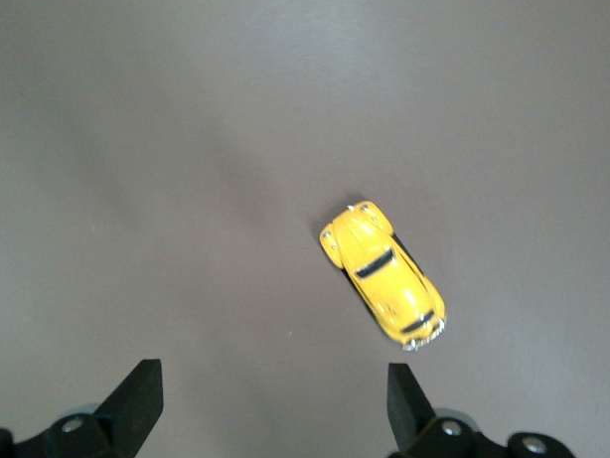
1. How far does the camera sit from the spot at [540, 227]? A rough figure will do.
Roughly 27 cm from the viewpoint.
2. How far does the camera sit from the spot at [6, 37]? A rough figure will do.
Roughly 27 cm from the viewpoint.
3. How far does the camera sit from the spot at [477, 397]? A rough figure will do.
Roughly 29 cm from the viewpoint.
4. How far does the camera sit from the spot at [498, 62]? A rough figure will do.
Roughly 26 cm from the viewpoint.
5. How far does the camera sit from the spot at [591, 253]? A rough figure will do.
Roughly 27 cm from the viewpoint.
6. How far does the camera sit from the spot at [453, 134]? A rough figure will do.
Roughly 26 cm from the viewpoint.
